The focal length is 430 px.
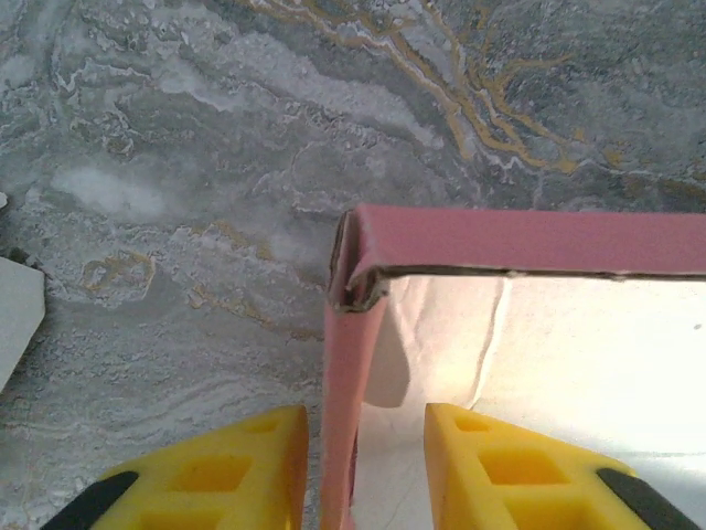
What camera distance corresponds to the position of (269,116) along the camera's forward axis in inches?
5.16

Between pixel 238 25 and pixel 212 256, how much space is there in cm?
7.0

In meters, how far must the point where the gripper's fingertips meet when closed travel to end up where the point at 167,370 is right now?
0.073

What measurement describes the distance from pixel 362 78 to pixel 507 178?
0.055 meters

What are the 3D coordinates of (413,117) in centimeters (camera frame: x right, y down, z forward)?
(1.7, -4.6, 13.3)

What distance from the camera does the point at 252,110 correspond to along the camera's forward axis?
0.131m

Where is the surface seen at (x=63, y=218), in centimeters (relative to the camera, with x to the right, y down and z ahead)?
(-8.9, -1.4, 13.0)

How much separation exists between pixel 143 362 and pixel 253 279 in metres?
0.042

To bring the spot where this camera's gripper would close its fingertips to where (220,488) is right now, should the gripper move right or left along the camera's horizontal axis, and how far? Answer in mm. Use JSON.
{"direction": "left", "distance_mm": 24}

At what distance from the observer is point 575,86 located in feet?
0.442

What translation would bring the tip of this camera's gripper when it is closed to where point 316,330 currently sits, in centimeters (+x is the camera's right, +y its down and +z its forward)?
(-1.4, -1.5, 4.2)

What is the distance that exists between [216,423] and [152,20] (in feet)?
0.407

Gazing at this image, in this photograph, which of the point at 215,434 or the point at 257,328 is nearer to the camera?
the point at 215,434

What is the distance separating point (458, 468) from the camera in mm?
64

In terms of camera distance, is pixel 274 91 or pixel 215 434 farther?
pixel 274 91

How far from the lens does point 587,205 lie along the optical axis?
0.449ft

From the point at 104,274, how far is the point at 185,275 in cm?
2.5

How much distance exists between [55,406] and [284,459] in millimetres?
104

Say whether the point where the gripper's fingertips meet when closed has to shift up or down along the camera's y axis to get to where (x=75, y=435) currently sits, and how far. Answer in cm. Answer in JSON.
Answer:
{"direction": "down", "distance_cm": 1.8}

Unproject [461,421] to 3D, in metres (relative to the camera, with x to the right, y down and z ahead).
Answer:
(0.019, 0.029, 0.080)

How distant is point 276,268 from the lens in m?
0.133

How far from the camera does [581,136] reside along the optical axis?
13.6cm

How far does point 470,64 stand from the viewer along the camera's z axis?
0.133 metres

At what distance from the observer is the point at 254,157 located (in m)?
0.131
